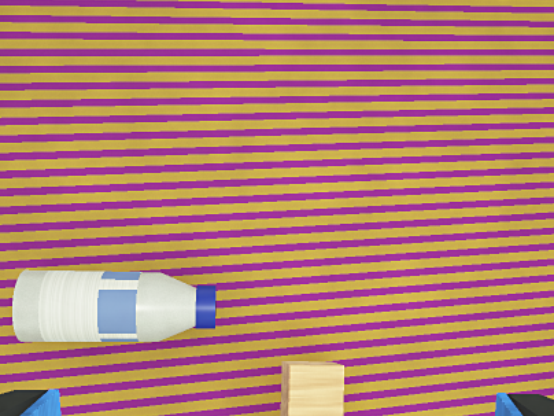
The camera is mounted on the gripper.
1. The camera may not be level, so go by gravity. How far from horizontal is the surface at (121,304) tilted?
2°
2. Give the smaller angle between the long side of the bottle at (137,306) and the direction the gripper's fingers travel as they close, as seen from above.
0°
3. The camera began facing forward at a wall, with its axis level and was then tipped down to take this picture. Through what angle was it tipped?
77°
